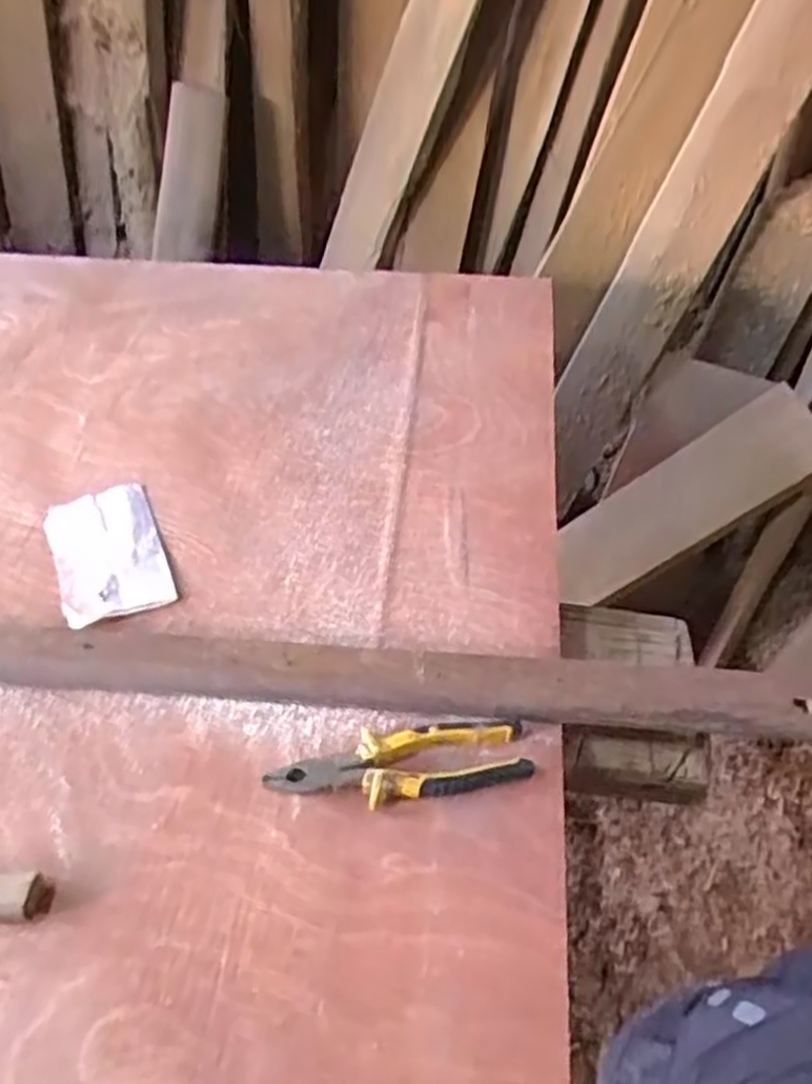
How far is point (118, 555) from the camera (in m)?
0.80
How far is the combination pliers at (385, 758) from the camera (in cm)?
65.6
